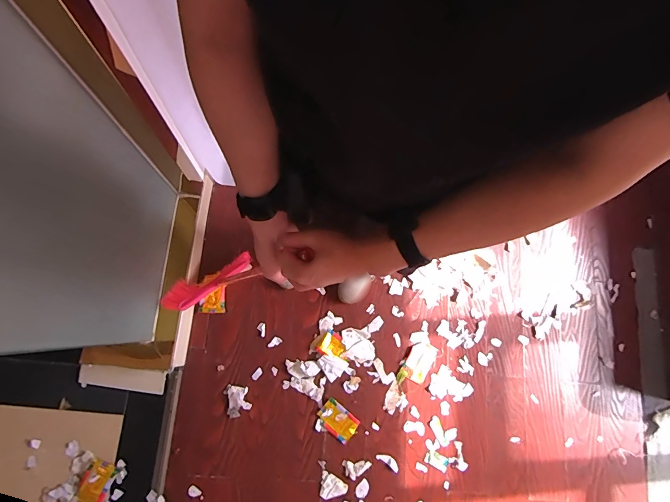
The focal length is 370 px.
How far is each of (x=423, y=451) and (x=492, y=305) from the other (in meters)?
0.598

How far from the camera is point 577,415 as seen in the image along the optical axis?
4.545ft

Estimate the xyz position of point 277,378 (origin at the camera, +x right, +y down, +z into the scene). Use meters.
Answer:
(-0.205, 0.451, 1.276)

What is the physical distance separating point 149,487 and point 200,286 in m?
0.672

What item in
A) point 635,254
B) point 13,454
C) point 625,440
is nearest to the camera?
point 13,454

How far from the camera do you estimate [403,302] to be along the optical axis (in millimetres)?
1399

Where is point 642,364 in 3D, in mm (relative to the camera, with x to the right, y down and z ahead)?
(1211, 449, 1461)

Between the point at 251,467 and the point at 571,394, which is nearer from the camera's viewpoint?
the point at 251,467

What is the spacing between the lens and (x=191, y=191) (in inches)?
51.54

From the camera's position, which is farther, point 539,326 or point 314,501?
point 539,326

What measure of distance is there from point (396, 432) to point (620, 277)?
3.965ft

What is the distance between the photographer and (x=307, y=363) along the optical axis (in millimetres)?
1297

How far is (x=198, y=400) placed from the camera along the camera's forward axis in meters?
1.230

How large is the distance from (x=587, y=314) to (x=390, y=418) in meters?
0.921

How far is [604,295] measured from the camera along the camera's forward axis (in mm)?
1524

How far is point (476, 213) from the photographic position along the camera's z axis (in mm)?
374

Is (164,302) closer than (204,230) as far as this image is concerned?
Yes

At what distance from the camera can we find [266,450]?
47.62 inches

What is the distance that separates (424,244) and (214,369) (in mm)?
1083

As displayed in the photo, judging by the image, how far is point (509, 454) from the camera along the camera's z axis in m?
1.298

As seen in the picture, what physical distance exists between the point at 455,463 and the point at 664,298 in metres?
1.096

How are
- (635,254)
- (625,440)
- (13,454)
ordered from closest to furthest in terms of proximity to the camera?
1. (13,454)
2. (625,440)
3. (635,254)

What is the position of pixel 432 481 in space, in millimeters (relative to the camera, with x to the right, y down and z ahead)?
(334, 794, 1245)
